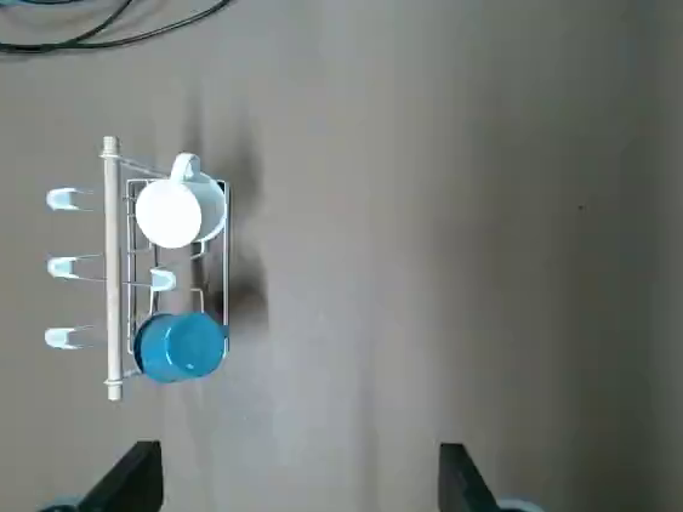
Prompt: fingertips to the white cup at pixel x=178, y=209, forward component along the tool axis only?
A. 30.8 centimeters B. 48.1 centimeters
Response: A. 30.8 centimeters

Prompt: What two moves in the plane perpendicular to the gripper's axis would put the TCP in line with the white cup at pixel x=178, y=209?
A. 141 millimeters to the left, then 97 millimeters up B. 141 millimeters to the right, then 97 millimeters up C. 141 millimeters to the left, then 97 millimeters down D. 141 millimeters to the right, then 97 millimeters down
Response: A. 141 millimeters to the left, then 97 millimeters up

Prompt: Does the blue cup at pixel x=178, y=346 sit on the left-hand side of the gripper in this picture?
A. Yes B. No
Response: A. Yes

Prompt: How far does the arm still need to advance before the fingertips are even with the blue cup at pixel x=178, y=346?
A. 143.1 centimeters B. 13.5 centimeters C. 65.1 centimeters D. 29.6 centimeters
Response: D. 29.6 centimeters

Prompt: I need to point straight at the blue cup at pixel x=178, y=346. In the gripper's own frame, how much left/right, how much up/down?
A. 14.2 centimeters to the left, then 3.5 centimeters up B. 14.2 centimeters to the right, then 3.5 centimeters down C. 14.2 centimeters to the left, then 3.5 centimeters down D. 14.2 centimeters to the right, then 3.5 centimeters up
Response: C. 14.2 centimeters to the left, then 3.5 centimeters down

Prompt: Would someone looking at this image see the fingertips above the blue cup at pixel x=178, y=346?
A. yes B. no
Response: B. no

